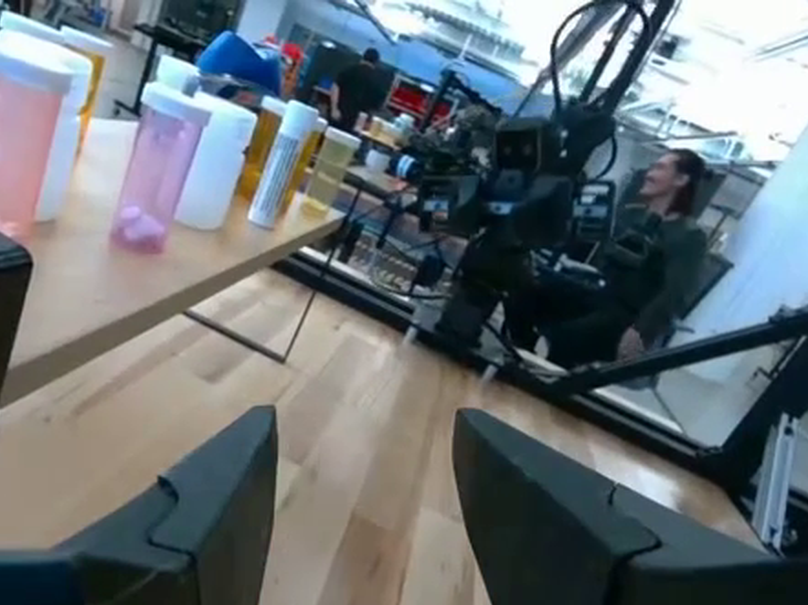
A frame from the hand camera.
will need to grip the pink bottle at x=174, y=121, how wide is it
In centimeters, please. about 2.2 cm
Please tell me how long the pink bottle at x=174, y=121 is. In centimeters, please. about 6.2 cm
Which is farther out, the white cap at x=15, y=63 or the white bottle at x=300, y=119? the white bottle
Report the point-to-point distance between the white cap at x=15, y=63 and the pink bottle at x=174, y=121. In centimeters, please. about 6.9 cm
